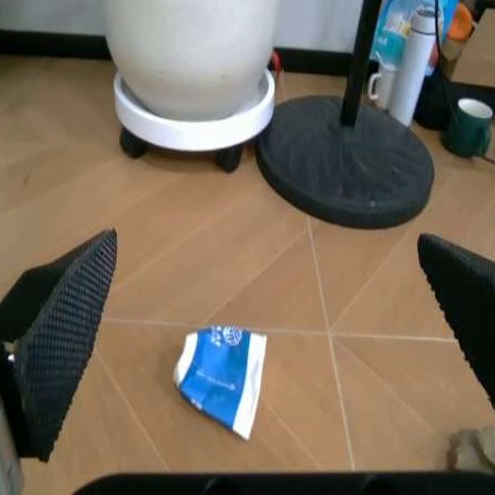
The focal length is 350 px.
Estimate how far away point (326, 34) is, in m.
1.146
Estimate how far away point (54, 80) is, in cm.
107.9
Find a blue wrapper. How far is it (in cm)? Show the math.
Pixel: (220, 378)
Endpoints: (176, 367), (259, 387)
Size in the image = √((259 − 176)² + (387 − 367)²) = 85 px
Real size ≈ 11.1 cm
Depth = focal length × real size ÷ size in the image = 350 × 11.1 ÷ 85 = 45.7 cm
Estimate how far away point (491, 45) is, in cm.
86.4
